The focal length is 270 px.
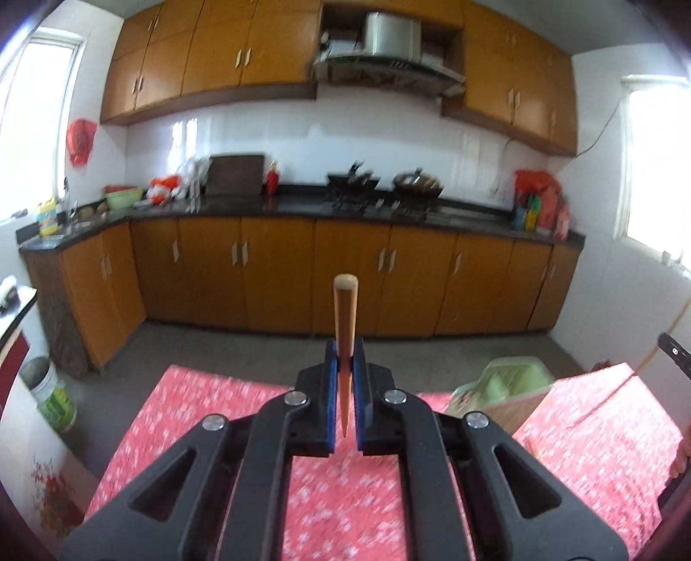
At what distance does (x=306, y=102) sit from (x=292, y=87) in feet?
0.95

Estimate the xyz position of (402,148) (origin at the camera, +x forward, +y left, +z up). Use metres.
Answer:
(1.635, -0.396, 0.916)

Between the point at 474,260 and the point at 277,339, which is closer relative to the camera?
the point at 474,260

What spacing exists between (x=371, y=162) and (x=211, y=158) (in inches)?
43.51

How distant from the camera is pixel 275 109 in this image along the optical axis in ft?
4.88

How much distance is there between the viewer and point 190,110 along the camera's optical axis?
1.41 m

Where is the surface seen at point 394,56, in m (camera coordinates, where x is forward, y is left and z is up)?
(0.994, -0.257, 1.177)

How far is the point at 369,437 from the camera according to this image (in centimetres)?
6.7

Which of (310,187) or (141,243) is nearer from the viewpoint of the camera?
(141,243)

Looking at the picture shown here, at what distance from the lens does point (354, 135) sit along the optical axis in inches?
62.53

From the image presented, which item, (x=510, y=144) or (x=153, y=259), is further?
(x=510, y=144)

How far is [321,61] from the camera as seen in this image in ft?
3.41

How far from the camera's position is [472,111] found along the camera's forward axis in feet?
4.11

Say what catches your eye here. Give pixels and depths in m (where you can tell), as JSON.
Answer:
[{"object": "dark counter", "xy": [302, 205], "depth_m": 1.374}, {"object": "red flowered tablecloth", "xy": [176, 404], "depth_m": 0.329}, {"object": "bucket", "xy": [49, 394]}, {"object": "pale green utensil holder", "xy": [505, 382], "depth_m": 0.295}, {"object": "wooden chopstick", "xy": [344, 310]}]

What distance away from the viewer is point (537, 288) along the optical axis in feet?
4.85

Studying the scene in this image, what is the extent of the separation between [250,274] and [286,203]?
0.44 m

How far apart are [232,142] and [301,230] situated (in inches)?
38.06

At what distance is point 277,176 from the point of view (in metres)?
1.63
